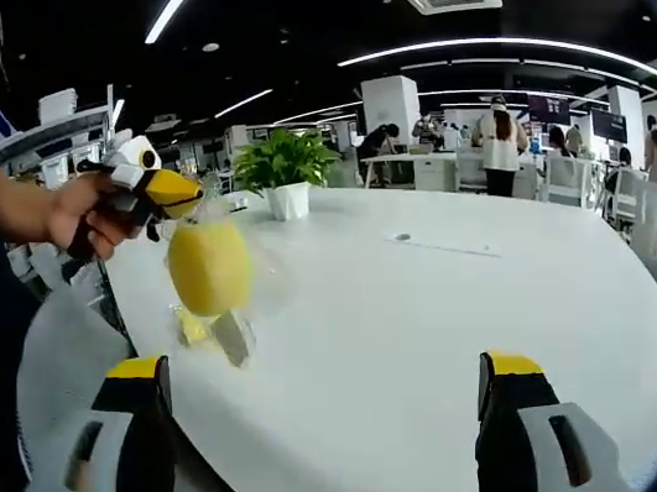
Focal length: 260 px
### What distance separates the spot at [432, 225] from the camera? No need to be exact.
710 millimeters

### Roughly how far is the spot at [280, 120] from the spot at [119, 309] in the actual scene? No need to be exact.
6234 millimeters

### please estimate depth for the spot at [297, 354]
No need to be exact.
314 millimeters

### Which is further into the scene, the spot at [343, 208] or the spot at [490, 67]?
The spot at [490, 67]

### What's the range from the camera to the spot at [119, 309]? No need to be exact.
439 millimeters

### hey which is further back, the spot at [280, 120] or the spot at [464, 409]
The spot at [280, 120]

